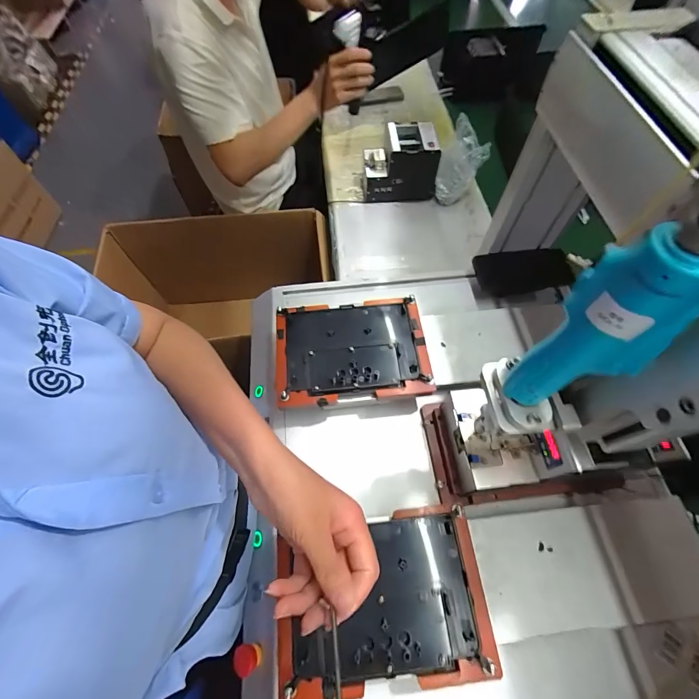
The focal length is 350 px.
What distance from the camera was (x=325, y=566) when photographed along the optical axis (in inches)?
10.04

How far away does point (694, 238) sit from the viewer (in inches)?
5.43

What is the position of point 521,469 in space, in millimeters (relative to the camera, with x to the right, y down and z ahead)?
(203, 142, 413)

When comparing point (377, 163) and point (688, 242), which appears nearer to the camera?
point (688, 242)

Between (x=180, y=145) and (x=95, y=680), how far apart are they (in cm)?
149.7

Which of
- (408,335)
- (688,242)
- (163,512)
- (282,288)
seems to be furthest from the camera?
(282,288)

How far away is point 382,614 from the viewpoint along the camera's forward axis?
0.37m

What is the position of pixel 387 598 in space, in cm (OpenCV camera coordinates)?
(4.0, 26.4, 37.2)

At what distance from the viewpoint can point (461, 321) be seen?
22.34 inches

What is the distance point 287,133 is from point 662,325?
868 mm

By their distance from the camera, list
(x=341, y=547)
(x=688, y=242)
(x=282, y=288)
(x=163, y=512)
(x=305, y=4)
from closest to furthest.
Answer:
(x=688, y=242), (x=163, y=512), (x=341, y=547), (x=282, y=288), (x=305, y=4)

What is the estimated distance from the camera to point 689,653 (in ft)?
1.29

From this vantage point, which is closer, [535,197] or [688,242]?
[688,242]

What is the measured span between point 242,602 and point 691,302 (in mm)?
515

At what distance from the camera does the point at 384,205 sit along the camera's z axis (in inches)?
38.10

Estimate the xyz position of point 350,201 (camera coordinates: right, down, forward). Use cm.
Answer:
(0.3, -40.3, 95.7)

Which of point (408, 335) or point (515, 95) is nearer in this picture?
point (408, 335)

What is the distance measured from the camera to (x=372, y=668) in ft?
1.13

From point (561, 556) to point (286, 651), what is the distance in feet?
1.07

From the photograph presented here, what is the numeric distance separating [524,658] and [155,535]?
0.43 m

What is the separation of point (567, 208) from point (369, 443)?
0.47 m

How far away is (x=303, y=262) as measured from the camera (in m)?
1.18

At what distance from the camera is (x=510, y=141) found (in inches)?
51.82
